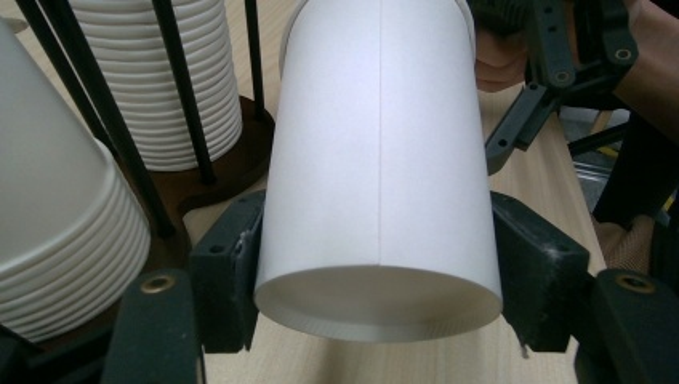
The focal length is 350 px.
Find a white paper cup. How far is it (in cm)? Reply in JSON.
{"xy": [378, 271], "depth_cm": 5.8}
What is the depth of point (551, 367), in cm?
14.7
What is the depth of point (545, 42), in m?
0.141
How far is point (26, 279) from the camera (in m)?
0.108
